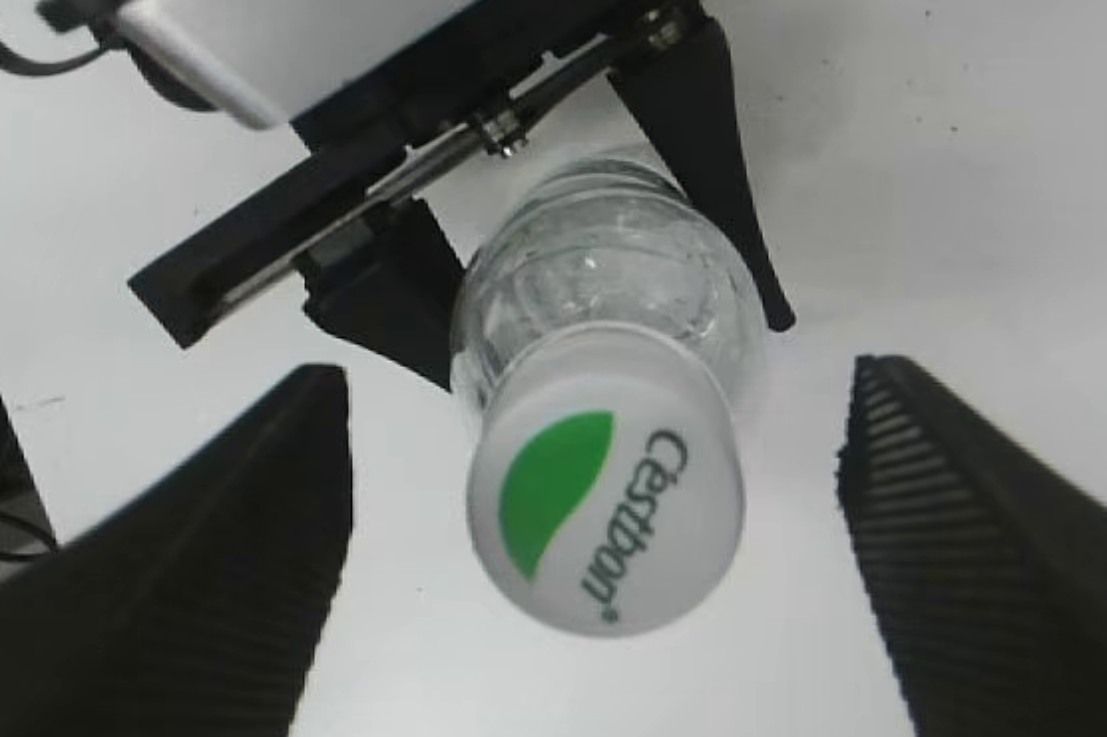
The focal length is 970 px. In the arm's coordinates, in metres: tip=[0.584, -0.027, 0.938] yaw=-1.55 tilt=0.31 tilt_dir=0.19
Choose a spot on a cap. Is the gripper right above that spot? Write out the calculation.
Cap: pixel (606, 506)
Going straight down, the gripper lands at: (602, 435)
Gap right in the picture ≈ 0.001 m
Gap up in the picture ≈ -0.003 m
Picture right, in the arm's axes = (cos(yaw), sin(yaw)) = (cos(-1.55), sin(-1.55)) = (0.021, -1.000)
Picture up, in the arm's axes = (-sin(yaw), cos(yaw)) = (1.000, 0.021)
Move = gap right × picture right + gap up × picture up = 0.001 × (0.021, -1.000) + (-0.003) × (1.000, 0.021) = (-0.003, -0.001) m
Goal = tip + move = (0.584, -0.027) + (-0.003, -0.001) = (0.581, -0.028) m
Length of the move = √((-0.003)² + (-0.001)²) = 0.003 m
Lined up (within 0.02 m)? 0.003 < 0.02, so yes
